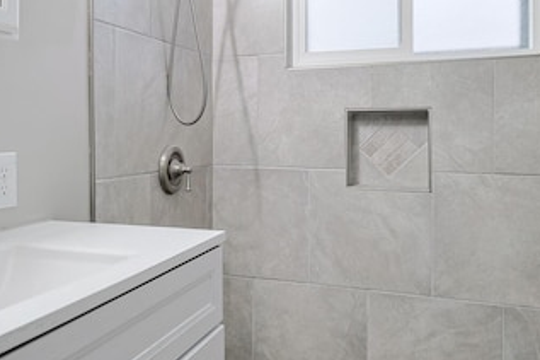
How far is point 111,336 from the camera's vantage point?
765 mm

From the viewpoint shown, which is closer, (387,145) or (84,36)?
(84,36)

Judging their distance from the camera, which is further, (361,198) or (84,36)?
(361,198)

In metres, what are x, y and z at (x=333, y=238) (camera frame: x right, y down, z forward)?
(0.23, 0.21, 2.07)

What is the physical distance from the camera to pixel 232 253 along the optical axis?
86.7 inches

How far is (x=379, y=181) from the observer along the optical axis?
2.07 m

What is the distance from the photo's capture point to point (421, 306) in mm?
2006

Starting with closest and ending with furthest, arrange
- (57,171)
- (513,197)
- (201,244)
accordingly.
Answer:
(201,244)
(57,171)
(513,197)

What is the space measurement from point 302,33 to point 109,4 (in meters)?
0.89

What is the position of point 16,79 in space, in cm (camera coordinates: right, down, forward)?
(-58, -23, 113)

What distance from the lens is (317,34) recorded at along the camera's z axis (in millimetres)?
2116

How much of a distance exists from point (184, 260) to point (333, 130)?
115 cm

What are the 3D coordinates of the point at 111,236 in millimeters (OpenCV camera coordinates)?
(-333, 116, 1097)

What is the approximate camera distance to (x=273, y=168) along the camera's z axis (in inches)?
83.3

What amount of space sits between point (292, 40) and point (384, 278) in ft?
3.16

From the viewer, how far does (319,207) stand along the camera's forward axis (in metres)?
2.08

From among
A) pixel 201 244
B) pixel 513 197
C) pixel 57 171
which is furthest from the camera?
pixel 513 197

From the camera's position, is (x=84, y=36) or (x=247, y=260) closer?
(x=84, y=36)

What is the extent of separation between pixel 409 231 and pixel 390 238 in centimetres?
7

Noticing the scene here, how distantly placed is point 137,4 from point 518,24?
133cm

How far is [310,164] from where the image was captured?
6.78ft

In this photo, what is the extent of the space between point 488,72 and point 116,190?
1289mm

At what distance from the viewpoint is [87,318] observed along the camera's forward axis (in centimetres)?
70
